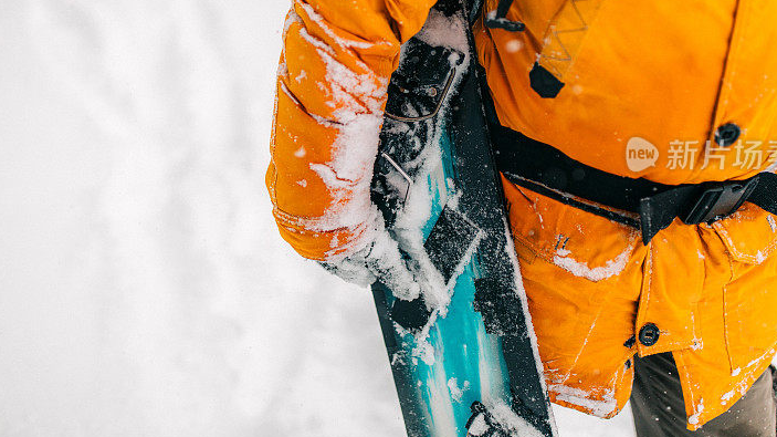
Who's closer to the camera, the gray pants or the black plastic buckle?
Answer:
The black plastic buckle
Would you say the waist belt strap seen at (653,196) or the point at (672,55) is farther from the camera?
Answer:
The waist belt strap seen at (653,196)
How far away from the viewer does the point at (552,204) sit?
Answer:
About 614 millimeters
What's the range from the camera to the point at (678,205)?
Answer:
About 597 millimeters
